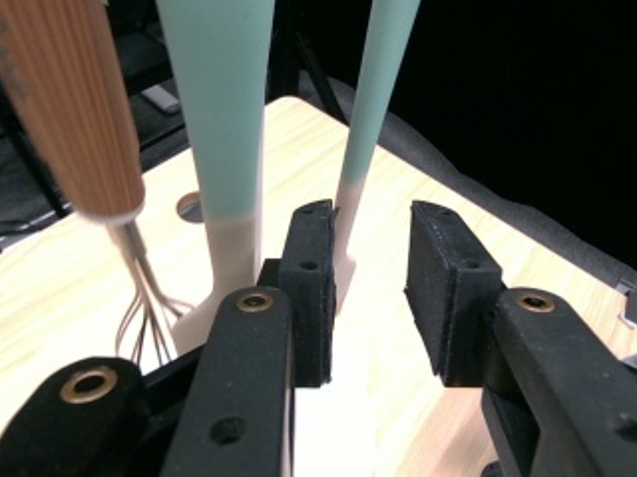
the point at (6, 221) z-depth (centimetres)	123.2
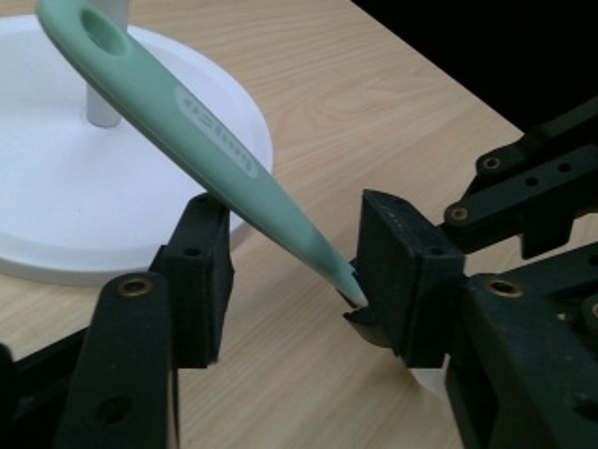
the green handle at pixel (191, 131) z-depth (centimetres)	8.3
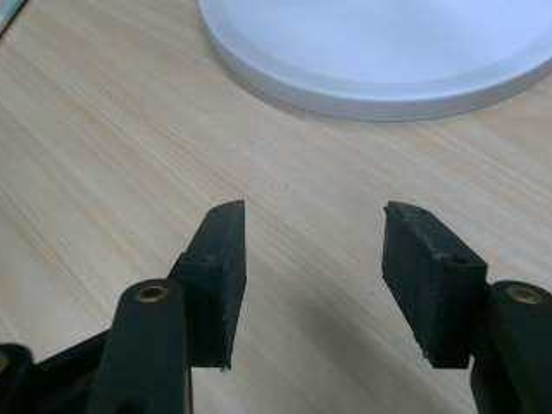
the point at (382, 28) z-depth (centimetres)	17.7
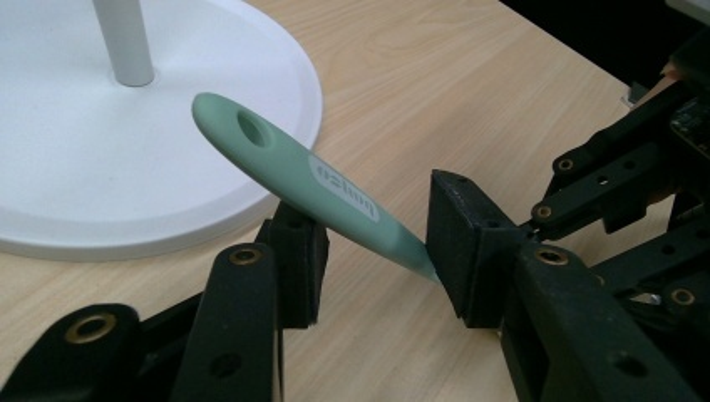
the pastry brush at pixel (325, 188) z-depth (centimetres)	8.5
